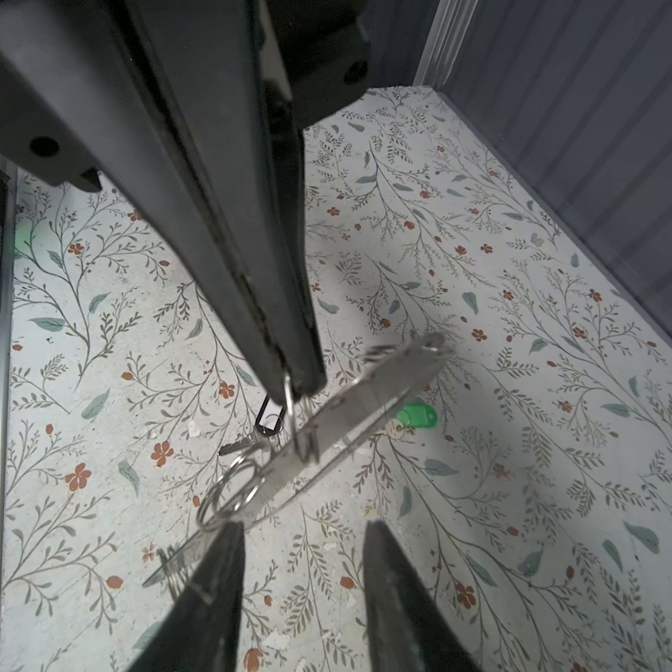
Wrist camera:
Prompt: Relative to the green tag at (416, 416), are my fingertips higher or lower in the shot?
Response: Lower.

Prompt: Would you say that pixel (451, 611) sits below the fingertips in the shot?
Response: Yes.

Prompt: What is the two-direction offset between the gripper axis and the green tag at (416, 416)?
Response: 0.110 m to the right, 0.149 m down.

